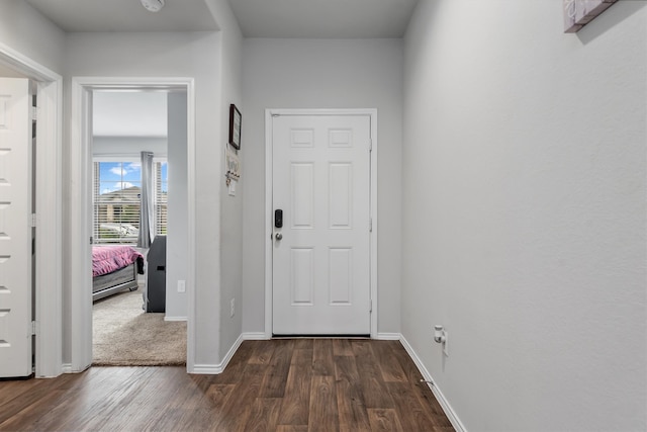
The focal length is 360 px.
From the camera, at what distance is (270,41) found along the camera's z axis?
316cm

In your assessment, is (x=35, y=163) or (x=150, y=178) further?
(x=150, y=178)

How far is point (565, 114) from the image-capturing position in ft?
3.28

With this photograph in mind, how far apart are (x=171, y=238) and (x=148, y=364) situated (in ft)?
4.29

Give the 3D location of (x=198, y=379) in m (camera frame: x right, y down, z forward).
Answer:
(-0.82, 1.07, 2.34)

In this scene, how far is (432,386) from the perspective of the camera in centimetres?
219

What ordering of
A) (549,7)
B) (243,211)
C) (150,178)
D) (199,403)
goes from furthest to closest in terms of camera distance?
(150,178)
(243,211)
(199,403)
(549,7)

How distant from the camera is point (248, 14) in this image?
279 centimetres

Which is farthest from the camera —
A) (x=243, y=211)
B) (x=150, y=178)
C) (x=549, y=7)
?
(x=150, y=178)

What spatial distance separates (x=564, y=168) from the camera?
3.29 ft

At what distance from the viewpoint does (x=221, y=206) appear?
250 centimetres

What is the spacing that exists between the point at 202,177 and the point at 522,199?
1.97 m

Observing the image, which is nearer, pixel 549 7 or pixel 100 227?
pixel 549 7

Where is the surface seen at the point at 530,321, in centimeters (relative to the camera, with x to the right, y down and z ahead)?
(68, 35, 117)

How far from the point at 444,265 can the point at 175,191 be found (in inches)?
107

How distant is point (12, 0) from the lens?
80.2 inches

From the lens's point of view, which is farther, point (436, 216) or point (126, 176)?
point (126, 176)

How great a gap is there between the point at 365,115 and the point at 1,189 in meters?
2.69

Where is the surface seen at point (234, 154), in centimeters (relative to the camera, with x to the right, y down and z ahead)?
(-70, -48, 278)

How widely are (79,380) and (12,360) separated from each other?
1.44 feet

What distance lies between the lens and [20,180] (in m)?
2.29

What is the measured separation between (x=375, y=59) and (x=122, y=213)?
5659mm

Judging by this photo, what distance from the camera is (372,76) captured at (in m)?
3.16
